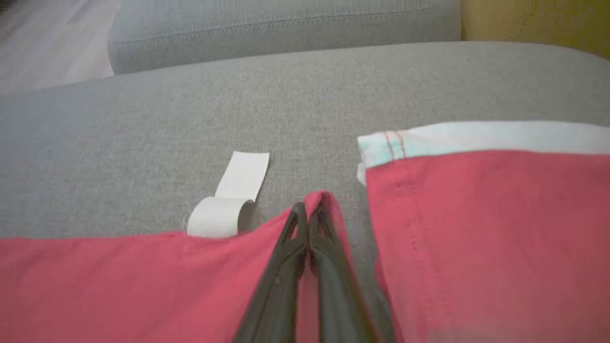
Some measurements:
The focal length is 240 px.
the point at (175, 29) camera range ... 0.318m.
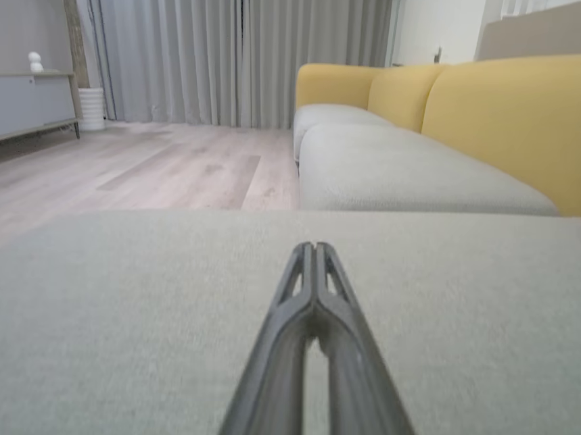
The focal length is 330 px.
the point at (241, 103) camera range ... 3.616m.
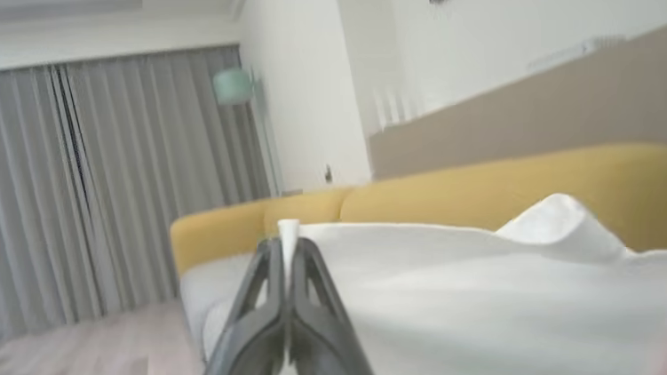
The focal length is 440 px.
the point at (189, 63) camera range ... 3.622m.
